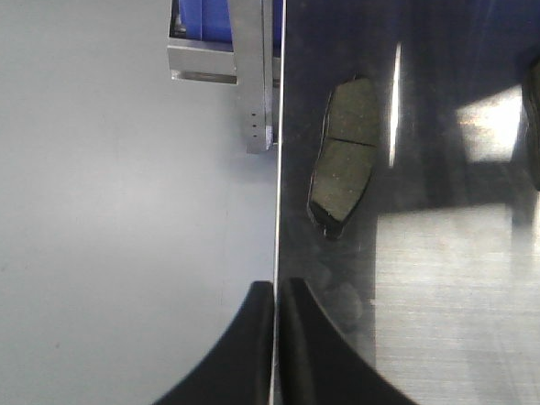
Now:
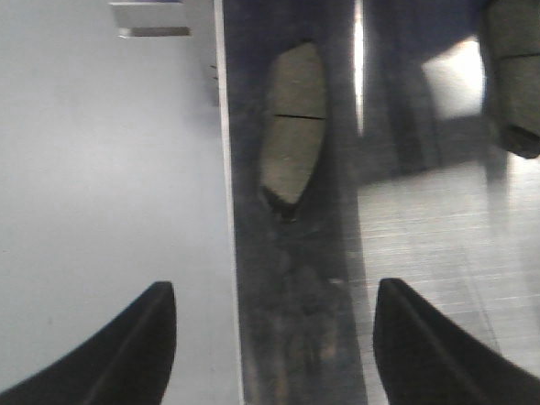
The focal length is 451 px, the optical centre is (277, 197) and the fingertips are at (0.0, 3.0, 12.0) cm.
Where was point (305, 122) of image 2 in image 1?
[358, 147]
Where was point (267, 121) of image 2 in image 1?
[320, 143]
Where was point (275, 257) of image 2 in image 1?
[317, 271]
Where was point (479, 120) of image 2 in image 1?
[509, 166]
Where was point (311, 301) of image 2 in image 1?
[349, 319]
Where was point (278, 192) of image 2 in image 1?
[327, 208]
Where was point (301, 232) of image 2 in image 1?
[343, 250]
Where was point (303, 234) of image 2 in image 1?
[346, 252]
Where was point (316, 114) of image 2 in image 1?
[368, 141]
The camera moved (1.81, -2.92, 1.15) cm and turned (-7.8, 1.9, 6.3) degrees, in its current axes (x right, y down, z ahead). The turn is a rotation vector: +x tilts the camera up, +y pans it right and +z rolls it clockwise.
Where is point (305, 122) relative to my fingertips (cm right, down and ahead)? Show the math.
Same point in image 1: (358, 147)
Lens distortion: small
Corrected for the turn = (358, 147) rotated by (7.8, -1.9, -6.3) degrees = (335, 76)
Disparity in y = 76 - 122 = -46 px
Pixels from centre = 76 - 197 = -121 px
Depth = (focal length * move down - pixels from centre * move ahead) / disparity = (451 * (-2.92) - (-121) * 1.15) / (-46) = (-1316.92 - (-139.15)) / (-46) = -1177.77 / (-46) = 25.6 cm
Right of the camera = (x - centre x) * depth / focal length = (305 - 277) * 25.6 / 451 = 1.6 cm
Down from the camera = (y - centre y) * depth / focal length = (122 - 197) * 25.6 / 451 = -4.3 cm
From the fingertips = (right, down, depth) - fingertips = (1.6, -4.3, 25.6) - (0.0, 3.0, 12.0) = (1.6, -7.3, 13.6) cm
Between the fingers? no
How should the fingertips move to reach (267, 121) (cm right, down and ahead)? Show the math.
Same point in image 1: (320, 143)
Lens distortion: small
Corrected for the turn = (320, 143) rotated by (7.8, -1.9, -6.3) degrees = (296, 76)
Disparity in y = 76 - 121 = -45 px
Pixels from centre = 76 - 197 = -121 px
Depth = (focal length * move down - pixels from centre * move ahead) / disparity = (451 * (-2.92) - (-121) * 1.15) / (-45) = (-1316.92 - (-139.15)) / (-45) = -1177.77 / (-45) = 26.2 cm
Right of the camera = (x - centre x) * depth / focal length = (267 - 277) * 26.2 / 451 = -0.6 cm
Down from the camera = (y - centre y) * depth / focal length = (121 - 197) * 26.2 / 451 = -4.4 cm
From the fingertips = (right, down, depth) - fingertips = (-0.6, -4.4, 26.2) - (0.0, 3.0, 12.0) = (-0.6, -7.4, 14.2) cm
Between the fingers? no
